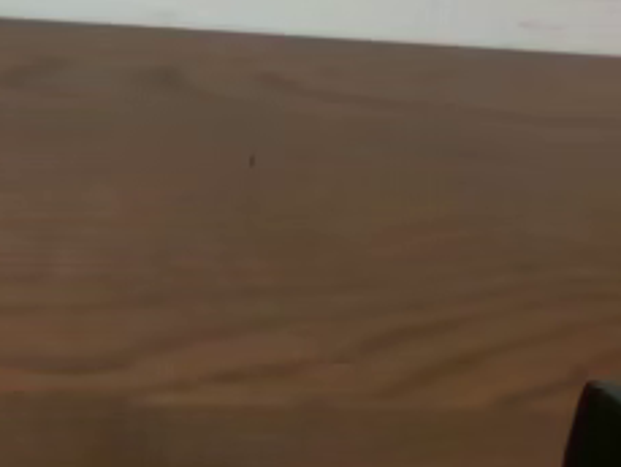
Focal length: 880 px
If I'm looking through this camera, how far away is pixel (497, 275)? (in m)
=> 0.451 m
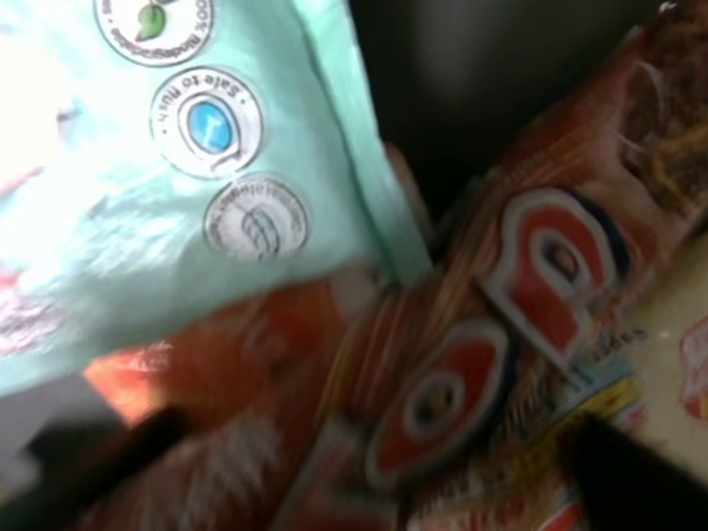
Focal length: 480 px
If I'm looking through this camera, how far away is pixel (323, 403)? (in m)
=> 0.070 m
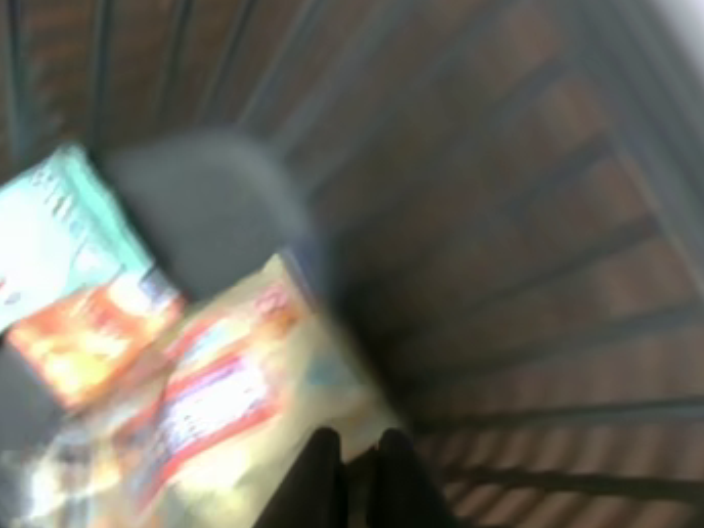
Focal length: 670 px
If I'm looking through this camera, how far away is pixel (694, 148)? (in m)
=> 0.226 m
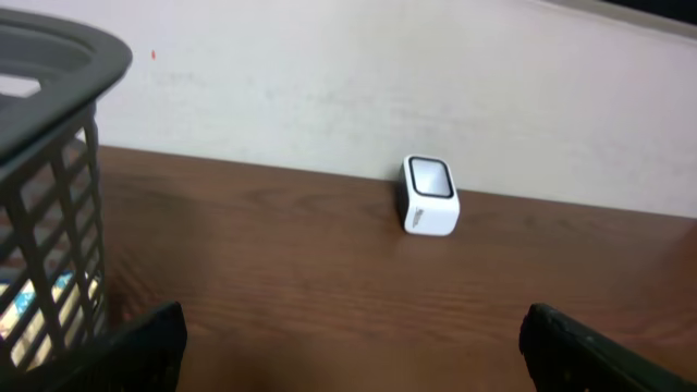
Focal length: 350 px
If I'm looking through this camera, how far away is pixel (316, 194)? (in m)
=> 0.616 m
